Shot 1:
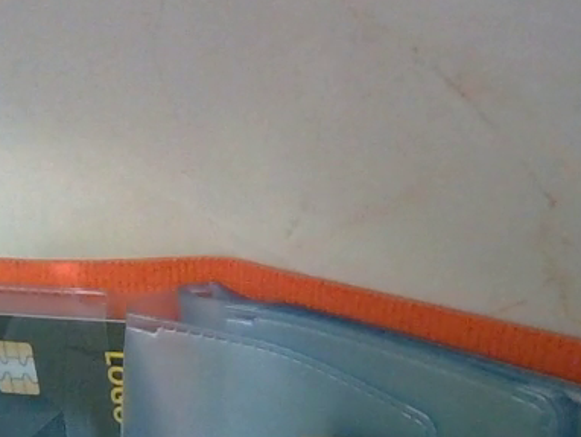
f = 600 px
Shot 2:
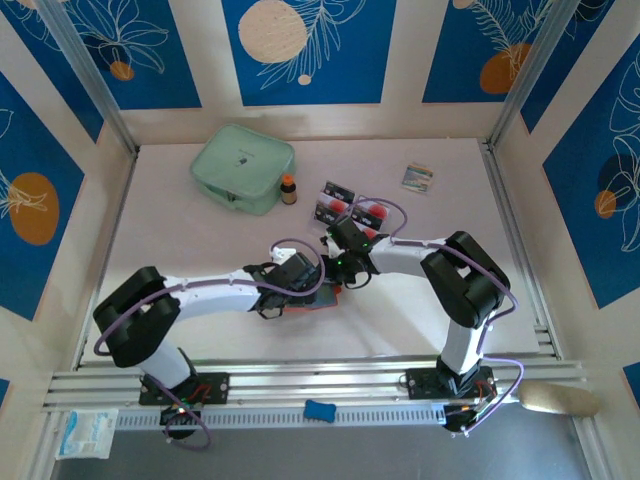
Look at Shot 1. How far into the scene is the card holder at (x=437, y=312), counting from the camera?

The card holder at (x=437, y=312) sits about 3.2 inches away.

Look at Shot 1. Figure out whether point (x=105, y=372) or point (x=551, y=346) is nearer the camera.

Point (x=551, y=346), it seems.

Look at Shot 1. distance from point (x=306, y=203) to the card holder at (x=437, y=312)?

The distance is about 1.0 inches.

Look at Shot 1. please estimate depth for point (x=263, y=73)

Around 3.6 inches.

